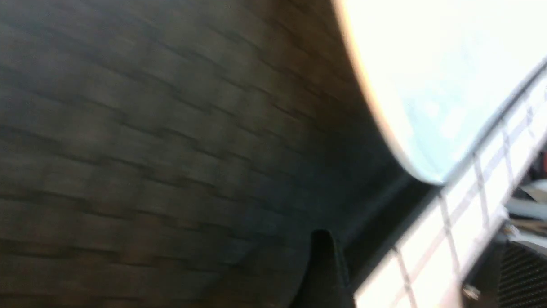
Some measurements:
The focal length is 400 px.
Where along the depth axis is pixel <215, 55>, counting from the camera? roughly 10.8 centimeters
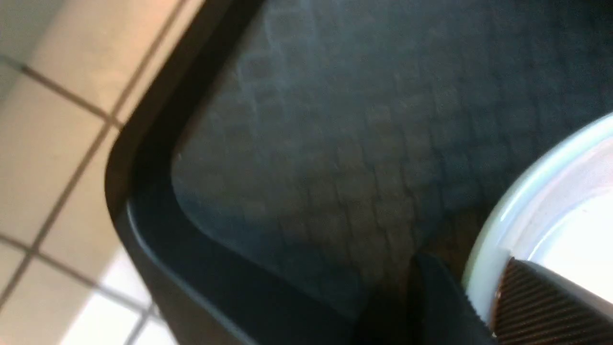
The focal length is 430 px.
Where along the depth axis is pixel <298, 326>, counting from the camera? roughly 12.0 centimeters
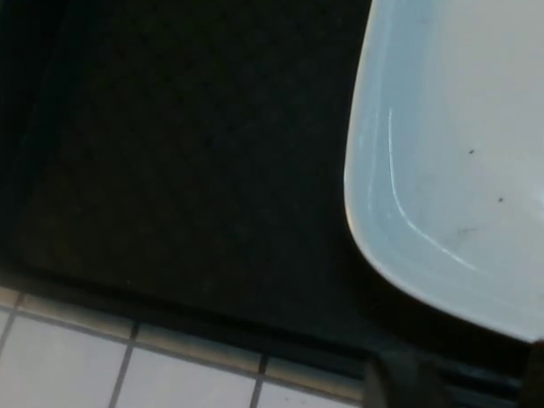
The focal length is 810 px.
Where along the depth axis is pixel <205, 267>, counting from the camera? roughly 29.4 centimeters
